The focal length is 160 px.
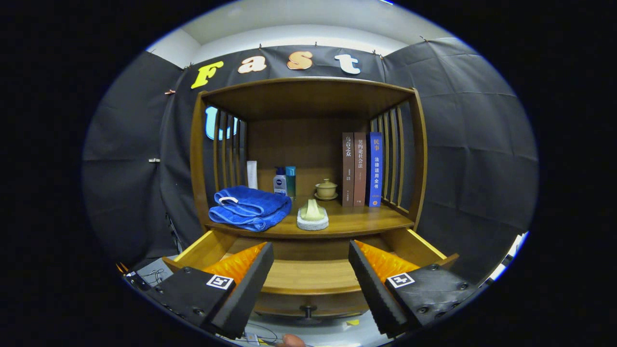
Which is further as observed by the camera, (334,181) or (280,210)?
(334,181)

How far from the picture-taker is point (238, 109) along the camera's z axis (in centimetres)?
41.8

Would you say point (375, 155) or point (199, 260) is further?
point (375, 155)

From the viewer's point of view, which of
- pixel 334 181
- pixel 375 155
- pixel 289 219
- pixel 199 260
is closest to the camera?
pixel 199 260

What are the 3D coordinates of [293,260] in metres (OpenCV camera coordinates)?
(-0.048, 0.232, 0.350)

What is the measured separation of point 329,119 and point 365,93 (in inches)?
11.08

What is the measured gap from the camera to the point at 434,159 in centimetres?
69.8

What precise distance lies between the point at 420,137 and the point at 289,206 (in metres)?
0.40

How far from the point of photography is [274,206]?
1.243 ft

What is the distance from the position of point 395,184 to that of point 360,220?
7.22 inches

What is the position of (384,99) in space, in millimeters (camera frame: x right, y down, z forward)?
(202, -259, 356)

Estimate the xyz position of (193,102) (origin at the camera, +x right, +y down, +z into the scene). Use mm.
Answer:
(-933, -693, 816)

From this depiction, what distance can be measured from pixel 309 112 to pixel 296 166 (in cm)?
25.1

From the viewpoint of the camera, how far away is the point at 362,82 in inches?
10.86

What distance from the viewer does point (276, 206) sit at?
386mm

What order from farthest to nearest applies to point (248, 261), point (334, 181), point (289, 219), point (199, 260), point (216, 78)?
point (216, 78) > point (334, 181) > point (289, 219) > point (199, 260) > point (248, 261)

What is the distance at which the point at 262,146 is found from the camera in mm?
621

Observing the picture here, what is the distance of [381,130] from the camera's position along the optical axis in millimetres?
506

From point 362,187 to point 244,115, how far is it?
0.51m

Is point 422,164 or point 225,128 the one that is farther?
point 225,128

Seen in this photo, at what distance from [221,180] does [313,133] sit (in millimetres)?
403

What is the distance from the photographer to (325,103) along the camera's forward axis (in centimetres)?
42.4

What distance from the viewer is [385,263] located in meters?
0.09
